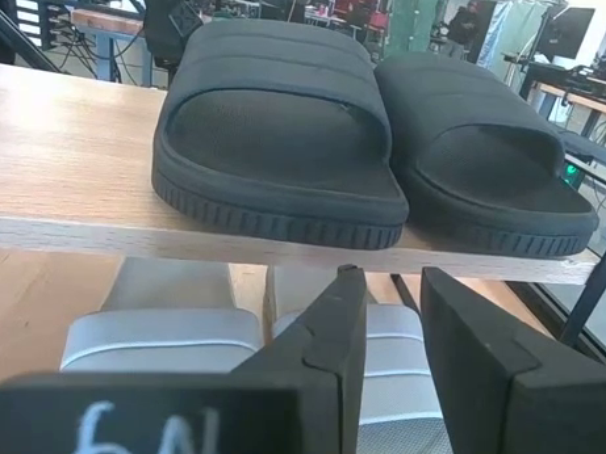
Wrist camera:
Tell me the distance from the viewpoint to point (295, 285).
A: 31.7 cm
B: 10.7 cm
C: 18.4 cm
D: 54.7 cm
Answer: A
Tell me the distance from the viewpoint to point (526, 333).
A: 3.1 cm
B: 6.7 cm
Answer: B
Tell me the distance from the viewpoint to point (195, 336).
A: 11.2 cm
B: 5.6 cm
C: 22.3 cm
D: 2.8 cm
Answer: C
